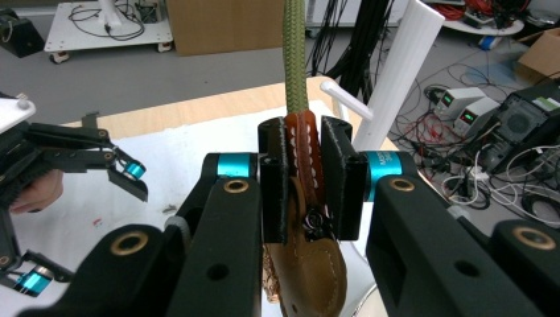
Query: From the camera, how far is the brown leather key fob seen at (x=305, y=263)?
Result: 4 inches
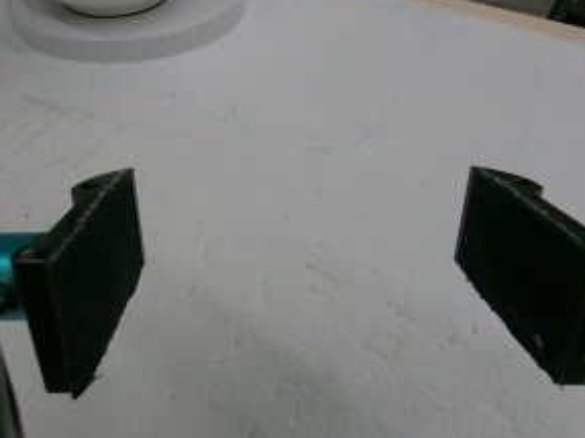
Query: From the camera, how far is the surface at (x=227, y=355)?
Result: 6 inches
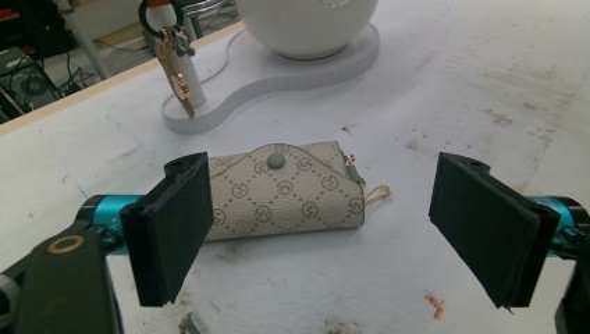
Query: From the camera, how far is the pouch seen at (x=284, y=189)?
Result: 6 inches
